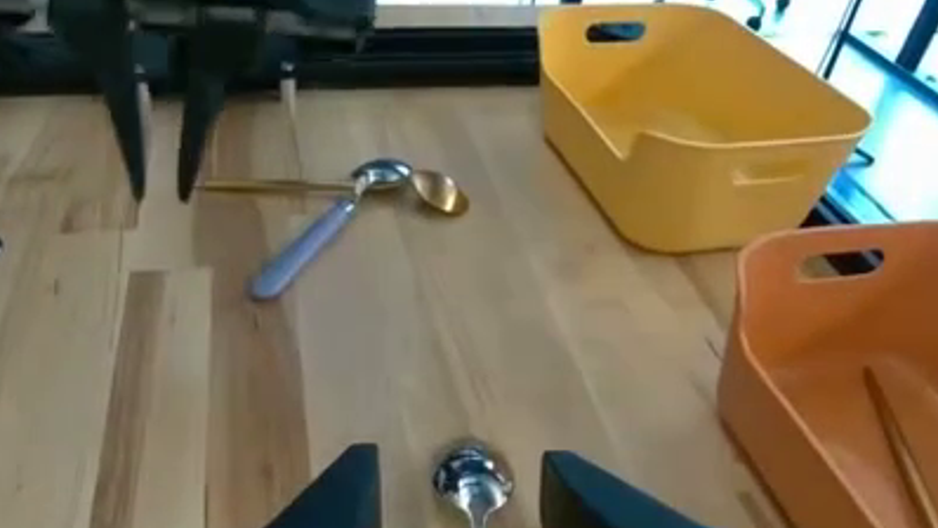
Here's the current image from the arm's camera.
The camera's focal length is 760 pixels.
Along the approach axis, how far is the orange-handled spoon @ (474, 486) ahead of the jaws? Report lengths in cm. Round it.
18cm.
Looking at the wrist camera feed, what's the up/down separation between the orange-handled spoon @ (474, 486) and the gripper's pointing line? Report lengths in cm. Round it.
Moving 11cm down aligns it.
